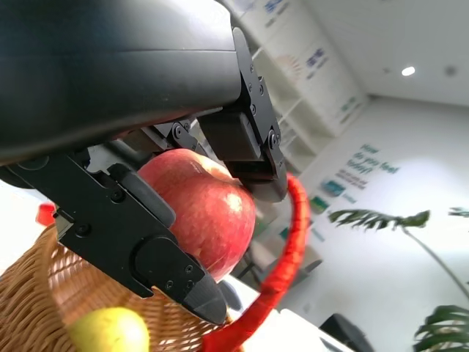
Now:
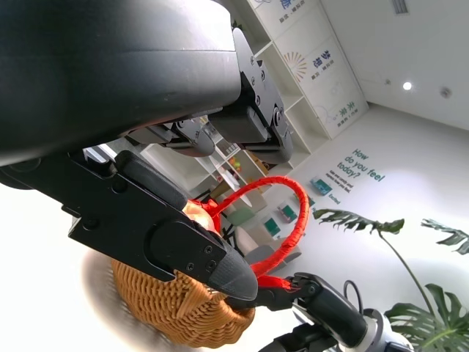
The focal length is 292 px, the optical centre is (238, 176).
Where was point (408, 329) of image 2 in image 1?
[457, 336]
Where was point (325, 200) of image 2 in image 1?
[340, 201]
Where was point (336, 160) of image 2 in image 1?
[345, 158]
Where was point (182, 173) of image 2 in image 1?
hidden
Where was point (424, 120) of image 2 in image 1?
[431, 104]
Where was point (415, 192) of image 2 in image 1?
[434, 180]
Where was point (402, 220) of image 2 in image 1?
[427, 211]
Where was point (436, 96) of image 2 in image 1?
[441, 76]
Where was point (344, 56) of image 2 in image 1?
[338, 52]
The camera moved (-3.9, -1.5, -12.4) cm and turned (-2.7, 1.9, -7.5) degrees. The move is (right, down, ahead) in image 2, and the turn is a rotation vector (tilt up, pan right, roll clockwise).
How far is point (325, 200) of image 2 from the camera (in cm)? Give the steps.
Match in image 1: (340, 201)
Lens distortion: small
Without the rotation = (340, 201) rotated by (2.7, -1.9, 7.5) degrees = (326, 199)
Parallax in x = 326 - 325 = 1 px, too small to triangulate
Depth: about 348.8 cm
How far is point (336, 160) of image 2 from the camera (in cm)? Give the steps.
Match in image 1: (345, 158)
Lens distortion: small
Without the rotation = (345, 158) rotated by (2.7, -1.9, 7.5) degrees = (337, 158)
Parallax in y = 158 - 160 = -2 px, too small to triangulate
Depth: about 379.7 cm
